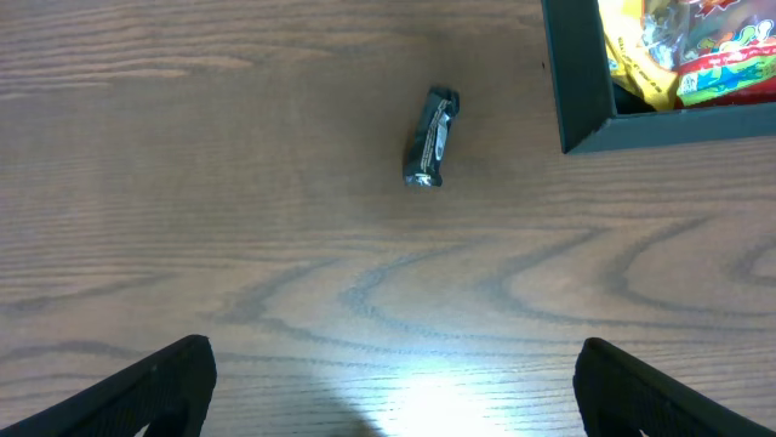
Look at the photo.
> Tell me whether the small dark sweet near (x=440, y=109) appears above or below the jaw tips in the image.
above
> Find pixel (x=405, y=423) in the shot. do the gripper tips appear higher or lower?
higher
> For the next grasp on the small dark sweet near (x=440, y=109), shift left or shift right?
right
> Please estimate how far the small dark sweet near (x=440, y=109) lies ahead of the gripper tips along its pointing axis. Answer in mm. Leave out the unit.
248
